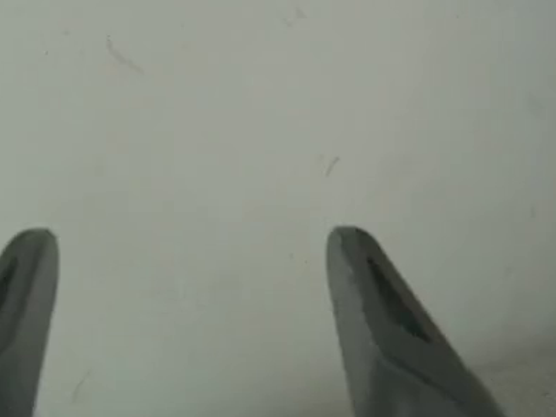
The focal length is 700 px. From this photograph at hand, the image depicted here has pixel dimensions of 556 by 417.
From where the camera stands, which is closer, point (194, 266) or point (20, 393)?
point (20, 393)

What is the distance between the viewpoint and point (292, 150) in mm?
408

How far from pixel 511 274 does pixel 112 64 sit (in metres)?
0.32

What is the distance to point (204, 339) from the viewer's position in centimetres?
46.6

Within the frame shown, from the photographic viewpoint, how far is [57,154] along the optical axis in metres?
0.37

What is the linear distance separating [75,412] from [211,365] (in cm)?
9.5

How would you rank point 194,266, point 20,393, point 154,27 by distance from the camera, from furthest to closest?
1. point 194,266
2. point 154,27
3. point 20,393

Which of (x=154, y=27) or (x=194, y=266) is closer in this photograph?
(x=154, y=27)

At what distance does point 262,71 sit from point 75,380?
23.6cm

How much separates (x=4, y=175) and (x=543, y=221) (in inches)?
13.71

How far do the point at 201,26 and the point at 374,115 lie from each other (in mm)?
117

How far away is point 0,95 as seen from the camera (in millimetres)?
344

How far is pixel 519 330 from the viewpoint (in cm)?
54.2

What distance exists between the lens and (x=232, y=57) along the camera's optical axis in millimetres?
368

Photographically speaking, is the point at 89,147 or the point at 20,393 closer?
the point at 20,393

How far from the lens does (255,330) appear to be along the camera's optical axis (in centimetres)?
47.3

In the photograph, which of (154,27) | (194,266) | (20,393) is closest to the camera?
(20,393)

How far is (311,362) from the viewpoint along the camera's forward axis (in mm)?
503

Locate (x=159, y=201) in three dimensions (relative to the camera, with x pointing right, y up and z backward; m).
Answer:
(-0.069, 0.004, -0.402)

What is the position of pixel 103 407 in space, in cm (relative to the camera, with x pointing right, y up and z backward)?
(-11.7, -13.3, -47.2)

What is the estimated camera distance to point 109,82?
35.7 cm

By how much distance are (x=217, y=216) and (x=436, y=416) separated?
349mm

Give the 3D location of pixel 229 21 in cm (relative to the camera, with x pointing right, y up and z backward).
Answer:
(-2.6, 9.7, -35.7)
